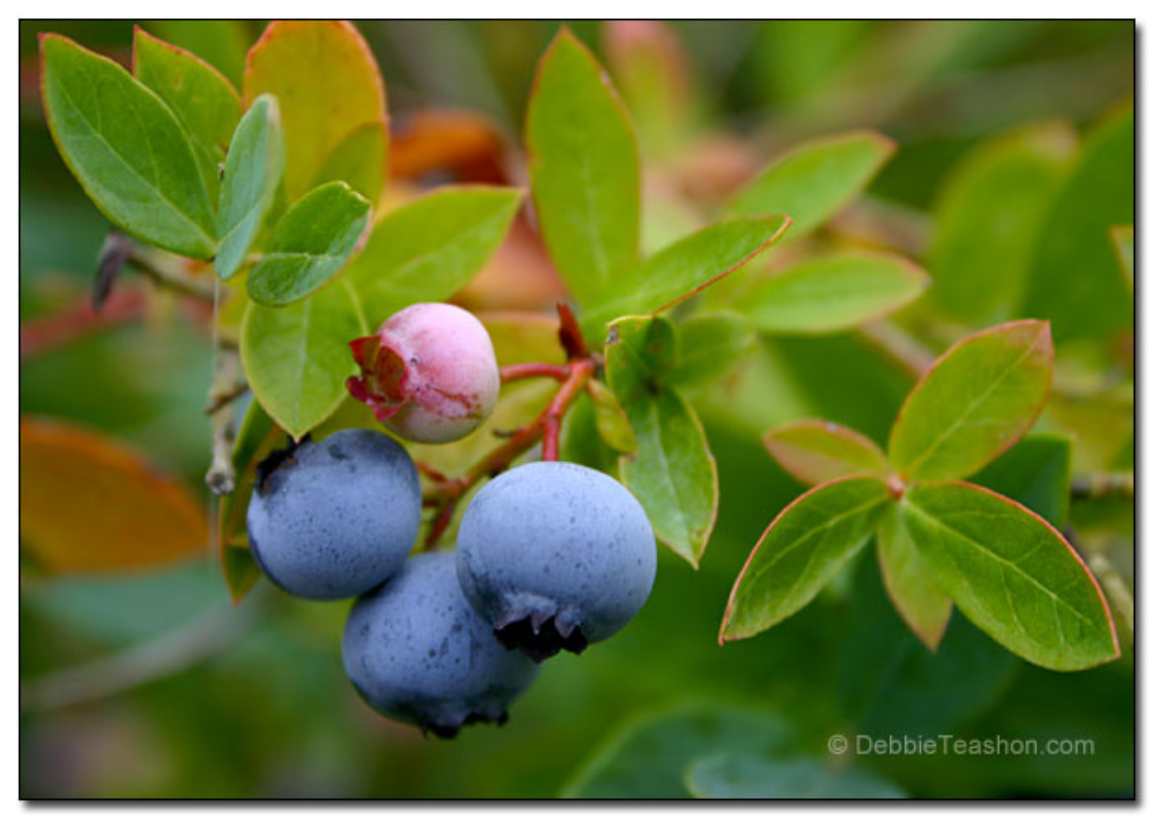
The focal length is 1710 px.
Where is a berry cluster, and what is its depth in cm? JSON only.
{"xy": [497, 564], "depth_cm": 10.7}
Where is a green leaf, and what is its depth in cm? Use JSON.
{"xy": [581, 170], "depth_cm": 13.3}
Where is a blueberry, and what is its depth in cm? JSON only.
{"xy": [555, 557], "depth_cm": 10.7}
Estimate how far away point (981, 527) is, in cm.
12.1
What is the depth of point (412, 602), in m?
0.116
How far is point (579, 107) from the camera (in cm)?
13.2
